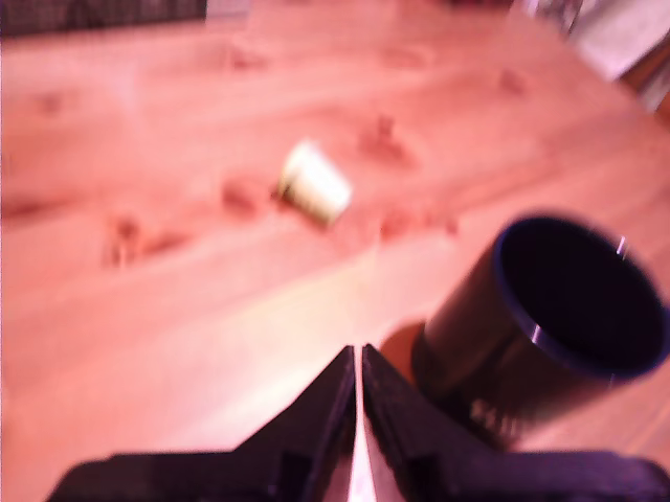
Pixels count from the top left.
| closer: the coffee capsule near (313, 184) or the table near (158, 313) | table |
